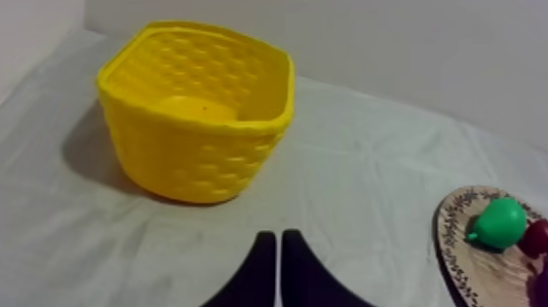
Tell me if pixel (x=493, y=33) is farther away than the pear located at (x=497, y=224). Yes
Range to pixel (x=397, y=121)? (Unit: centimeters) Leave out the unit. 67.0
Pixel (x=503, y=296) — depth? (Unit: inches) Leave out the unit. 14.7
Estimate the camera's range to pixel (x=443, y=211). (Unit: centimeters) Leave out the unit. 46.8
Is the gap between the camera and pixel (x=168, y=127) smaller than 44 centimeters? Yes
